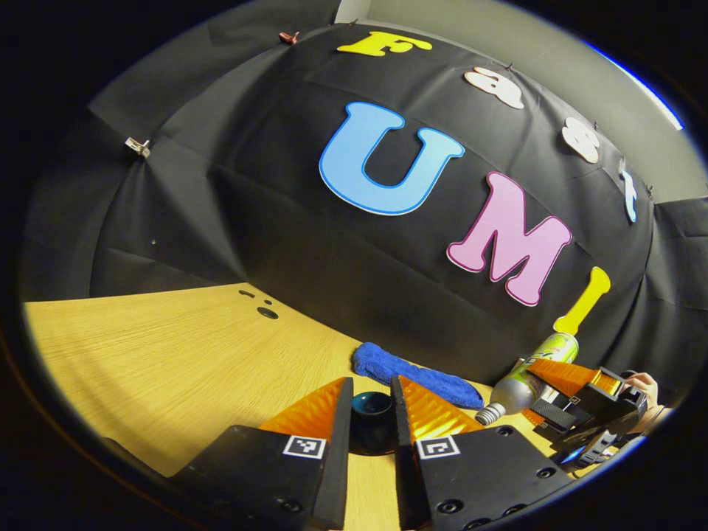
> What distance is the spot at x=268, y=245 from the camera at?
Looks like 60.0 cm.
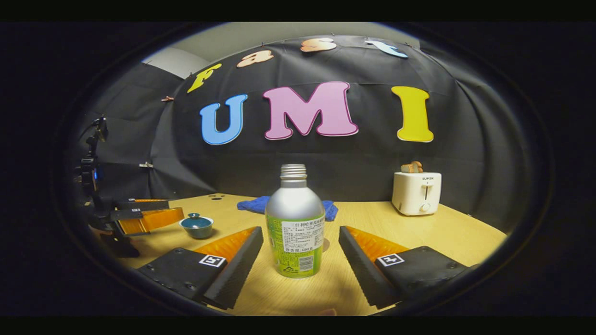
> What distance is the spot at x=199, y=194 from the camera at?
Looks like 79.9 cm.
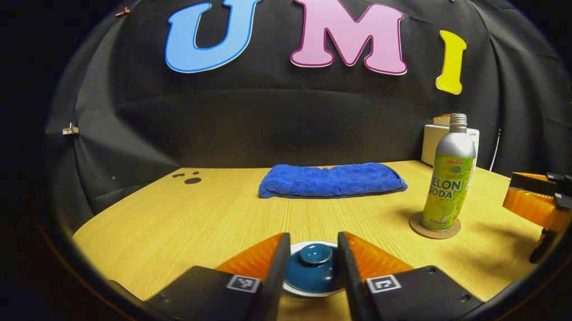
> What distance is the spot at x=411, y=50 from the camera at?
Looks like 34.0 cm.
